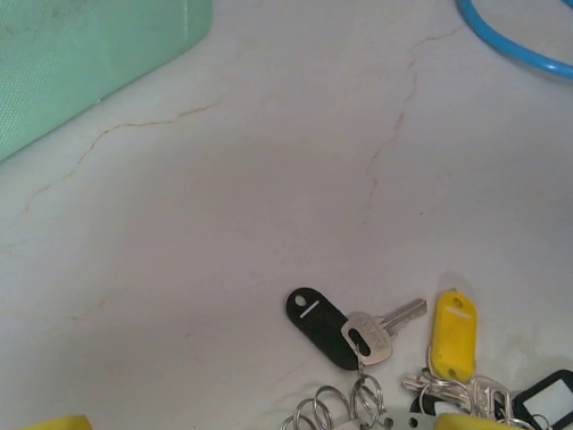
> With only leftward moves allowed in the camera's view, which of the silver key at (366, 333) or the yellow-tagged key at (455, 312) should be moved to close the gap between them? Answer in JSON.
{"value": "the yellow-tagged key"}
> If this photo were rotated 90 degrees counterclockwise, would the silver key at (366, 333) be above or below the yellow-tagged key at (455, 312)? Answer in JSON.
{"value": "below"}
